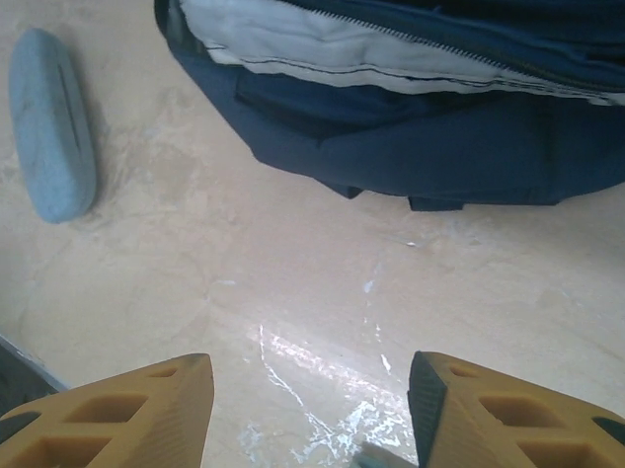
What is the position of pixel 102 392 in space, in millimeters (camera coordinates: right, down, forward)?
(-39, 29, 71)

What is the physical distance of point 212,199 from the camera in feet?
0.891

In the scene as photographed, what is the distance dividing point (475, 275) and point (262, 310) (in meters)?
0.132

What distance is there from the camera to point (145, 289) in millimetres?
294

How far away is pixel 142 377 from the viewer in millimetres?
77

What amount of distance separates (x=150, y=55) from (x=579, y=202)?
30.7 cm

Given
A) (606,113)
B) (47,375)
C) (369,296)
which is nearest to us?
(606,113)

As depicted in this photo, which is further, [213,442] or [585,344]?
[213,442]

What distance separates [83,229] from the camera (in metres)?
0.324

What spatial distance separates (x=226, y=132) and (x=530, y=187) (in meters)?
0.193

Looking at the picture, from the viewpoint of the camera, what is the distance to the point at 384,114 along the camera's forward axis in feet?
0.551

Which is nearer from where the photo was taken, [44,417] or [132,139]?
[44,417]

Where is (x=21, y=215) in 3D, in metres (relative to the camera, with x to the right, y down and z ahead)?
(-0.271, -0.017, 0.356)

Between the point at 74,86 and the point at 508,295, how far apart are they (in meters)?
0.358

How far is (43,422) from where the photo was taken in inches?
2.43

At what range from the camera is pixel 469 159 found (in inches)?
6.21

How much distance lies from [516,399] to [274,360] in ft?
0.631

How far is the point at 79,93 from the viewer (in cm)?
32.0

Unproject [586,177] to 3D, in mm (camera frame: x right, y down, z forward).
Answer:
(114, -24, 158)

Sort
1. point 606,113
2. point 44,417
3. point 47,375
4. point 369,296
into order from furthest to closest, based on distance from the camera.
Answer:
point 47,375, point 369,296, point 606,113, point 44,417

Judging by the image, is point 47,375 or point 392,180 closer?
point 392,180

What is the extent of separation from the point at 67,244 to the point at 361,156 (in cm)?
28.7

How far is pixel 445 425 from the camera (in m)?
0.071
